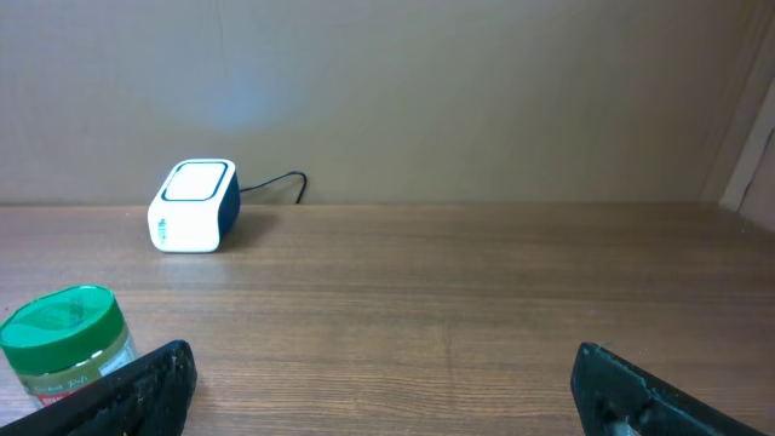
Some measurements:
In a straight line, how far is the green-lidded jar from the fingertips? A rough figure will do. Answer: 26 cm.
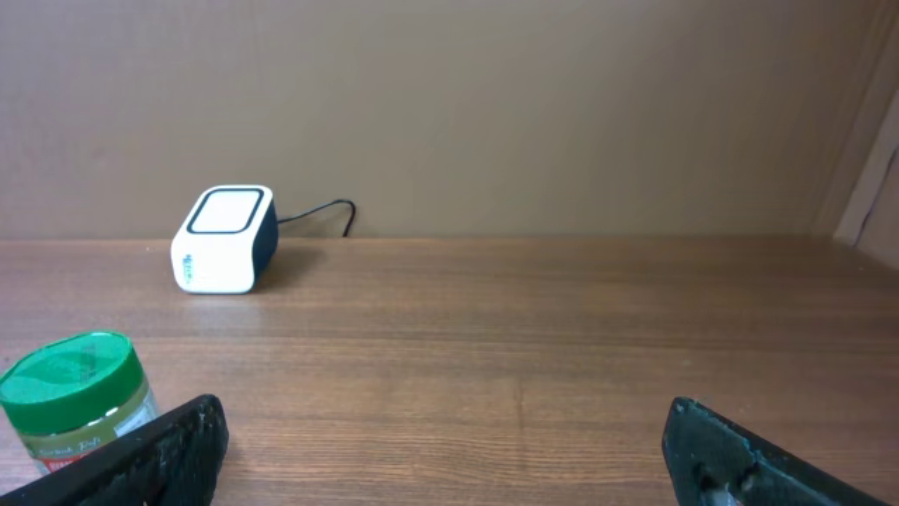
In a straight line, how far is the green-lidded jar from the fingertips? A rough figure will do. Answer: 26 cm.
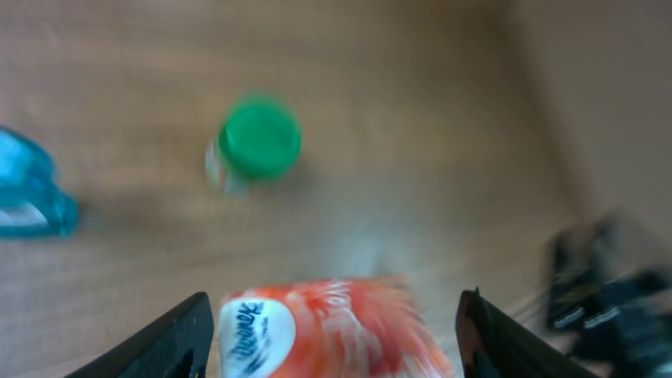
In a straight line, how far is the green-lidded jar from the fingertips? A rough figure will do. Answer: 21 cm.
